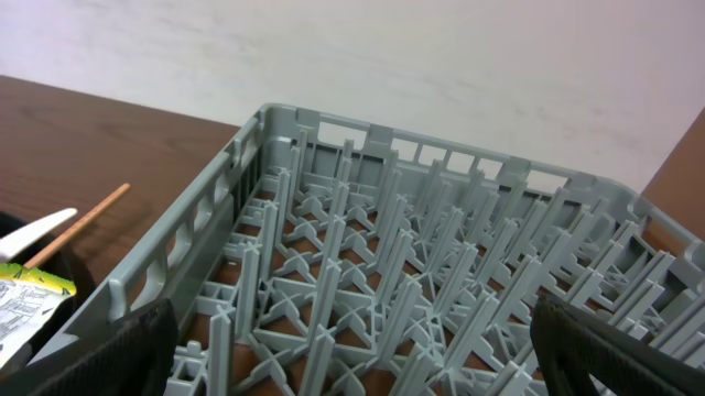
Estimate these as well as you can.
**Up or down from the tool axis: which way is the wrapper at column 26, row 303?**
down

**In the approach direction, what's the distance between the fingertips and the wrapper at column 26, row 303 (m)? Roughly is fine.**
0.10

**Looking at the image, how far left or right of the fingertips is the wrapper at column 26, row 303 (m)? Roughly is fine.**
left by 0.20

